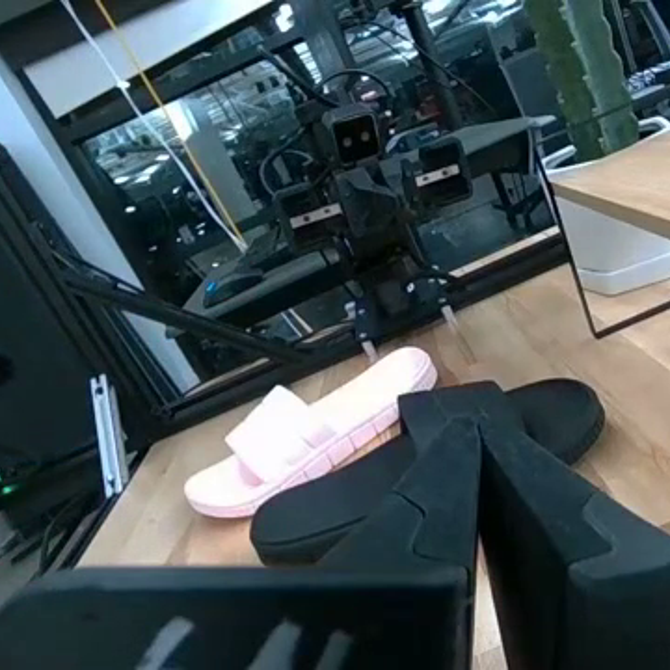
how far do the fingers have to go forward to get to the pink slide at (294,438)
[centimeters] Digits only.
35
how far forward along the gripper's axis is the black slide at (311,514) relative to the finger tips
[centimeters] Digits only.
25
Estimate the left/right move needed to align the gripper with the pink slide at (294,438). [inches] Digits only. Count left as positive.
+5
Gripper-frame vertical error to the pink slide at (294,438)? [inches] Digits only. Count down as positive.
+8
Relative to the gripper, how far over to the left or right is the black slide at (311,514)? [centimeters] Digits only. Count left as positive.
+9
